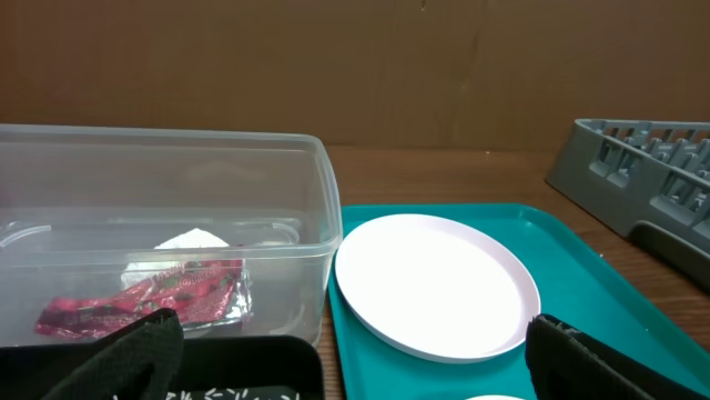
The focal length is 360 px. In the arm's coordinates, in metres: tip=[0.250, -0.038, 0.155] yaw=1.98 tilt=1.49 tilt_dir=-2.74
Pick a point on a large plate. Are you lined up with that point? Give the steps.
Large plate: at (432, 282)
Where the gripper would land if lowered straight down: below the image
Gap right in the image: about 0.092 m
Gap up in the image: about 0.194 m
Image right, in the arm's axes = (cos(yaw), sin(yaw)) = (cos(1.98), sin(1.98)) = (-0.398, 0.917)
Image up, in the arm's axes = (-sin(yaw), cos(yaw)) = (-0.917, -0.398)
Move = gap right * image right + gap up * image up = 0.092 * (-0.398, 0.917) + 0.194 * (-0.917, -0.398) = (-0.215, 0.007) m
Goal = tip + move = (0.250, -0.038) + (-0.215, 0.007) = (0.035, -0.031) m
Length of the move = sqrt((-0.215)^2 + 0.007^2) = 0.215 m
Lined up (within 0.02 m)? 0.215 >= 0.02, so no
